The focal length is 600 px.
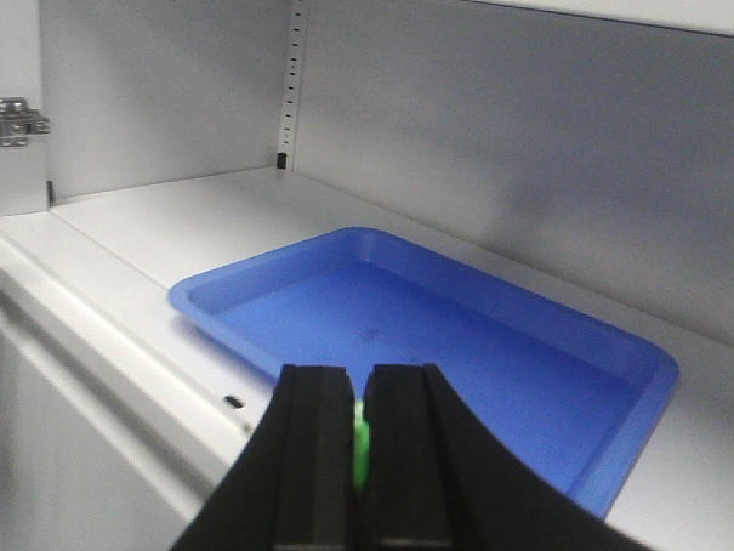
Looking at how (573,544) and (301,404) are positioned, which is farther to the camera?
(301,404)

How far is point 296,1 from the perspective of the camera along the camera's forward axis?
0.802m

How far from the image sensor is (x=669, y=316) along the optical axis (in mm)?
615

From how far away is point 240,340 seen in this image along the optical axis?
405 mm

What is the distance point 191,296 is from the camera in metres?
0.461

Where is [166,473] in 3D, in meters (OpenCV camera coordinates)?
(-0.138, 0.136, 0.420)

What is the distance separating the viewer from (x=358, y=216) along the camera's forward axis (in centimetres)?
75.2

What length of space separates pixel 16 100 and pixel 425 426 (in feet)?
1.948

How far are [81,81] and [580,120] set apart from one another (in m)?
0.524

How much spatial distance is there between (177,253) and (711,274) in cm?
51.2

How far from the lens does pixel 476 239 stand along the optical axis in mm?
727

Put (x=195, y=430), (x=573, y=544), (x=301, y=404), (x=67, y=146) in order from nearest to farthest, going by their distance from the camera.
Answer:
(x=573, y=544)
(x=301, y=404)
(x=195, y=430)
(x=67, y=146)

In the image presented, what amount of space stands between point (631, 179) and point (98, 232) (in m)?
0.535

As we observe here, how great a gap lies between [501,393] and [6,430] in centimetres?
47.8

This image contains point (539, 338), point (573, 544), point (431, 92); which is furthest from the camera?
point (431, 92)

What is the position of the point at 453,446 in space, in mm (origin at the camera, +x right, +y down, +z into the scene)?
(13, 25, 91)

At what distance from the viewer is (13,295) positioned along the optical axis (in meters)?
0.517

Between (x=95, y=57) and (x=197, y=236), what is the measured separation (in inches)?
8.71

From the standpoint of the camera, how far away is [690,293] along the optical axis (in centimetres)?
59.7

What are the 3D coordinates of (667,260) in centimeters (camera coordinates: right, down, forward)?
(29.7, -1.5, 60.2)

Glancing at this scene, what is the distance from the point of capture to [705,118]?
0.553 meters

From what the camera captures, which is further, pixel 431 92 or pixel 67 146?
pixel 431 92

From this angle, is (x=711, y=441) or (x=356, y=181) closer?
(x=711, y=441)
